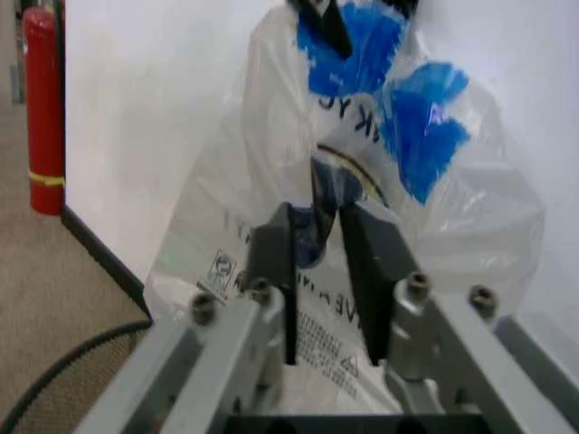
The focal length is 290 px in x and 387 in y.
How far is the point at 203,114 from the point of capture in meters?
0.542

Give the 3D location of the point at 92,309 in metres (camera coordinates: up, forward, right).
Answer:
(-0.158, 0.677, -0.449)

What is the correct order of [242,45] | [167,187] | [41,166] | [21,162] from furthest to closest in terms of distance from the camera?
1. [21,162]
2. [41,166]
3. [167,187]
4. [242,45]

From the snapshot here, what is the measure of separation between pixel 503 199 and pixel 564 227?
0.063 metres

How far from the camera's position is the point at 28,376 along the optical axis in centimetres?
52.6

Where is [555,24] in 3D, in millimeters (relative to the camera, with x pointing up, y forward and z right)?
(150, 299, 277)

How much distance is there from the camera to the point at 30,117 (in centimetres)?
82.5

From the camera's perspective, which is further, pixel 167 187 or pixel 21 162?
pixel 21 162

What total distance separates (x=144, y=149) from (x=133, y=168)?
55 mm

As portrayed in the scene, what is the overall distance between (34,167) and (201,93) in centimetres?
66.5

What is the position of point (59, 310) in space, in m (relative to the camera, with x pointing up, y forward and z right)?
(-0.153, 0.647, -0.504)

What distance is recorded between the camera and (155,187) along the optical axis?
2.092 ft

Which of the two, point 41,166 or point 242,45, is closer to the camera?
point 242,45

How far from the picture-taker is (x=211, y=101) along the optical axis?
52.9cm

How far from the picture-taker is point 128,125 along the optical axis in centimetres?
65.7

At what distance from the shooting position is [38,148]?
32.92 inches

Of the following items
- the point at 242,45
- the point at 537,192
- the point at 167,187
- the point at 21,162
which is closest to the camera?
the point at 537,192

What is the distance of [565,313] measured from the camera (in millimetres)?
324

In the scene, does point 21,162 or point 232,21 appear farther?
point 21,162

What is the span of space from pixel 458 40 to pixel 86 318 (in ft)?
2.602

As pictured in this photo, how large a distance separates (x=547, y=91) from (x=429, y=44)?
127 mm

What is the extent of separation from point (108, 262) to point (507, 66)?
867 millimetres

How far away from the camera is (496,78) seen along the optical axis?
1.073ft
